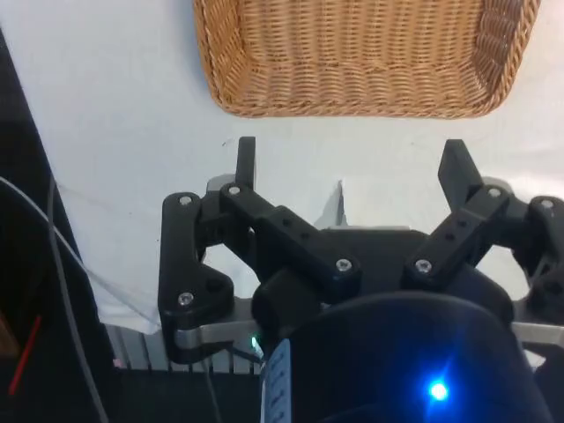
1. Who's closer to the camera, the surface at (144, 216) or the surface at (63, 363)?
surface at (144, 216)
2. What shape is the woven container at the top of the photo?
It looks like a rectangle with rounded corners.
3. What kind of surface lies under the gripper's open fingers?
A white, cloth-like covering
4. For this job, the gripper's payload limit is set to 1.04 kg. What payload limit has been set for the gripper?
The payload limit is 1.04 kg.
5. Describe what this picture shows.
A black robotic gripper with a glowing blue light reaches over a white surface towards an empty-looking wicker basket, with cables and a dark area to the left.
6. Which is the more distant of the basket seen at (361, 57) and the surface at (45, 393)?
surface at (45, 393)
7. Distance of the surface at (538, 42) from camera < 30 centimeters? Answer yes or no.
No
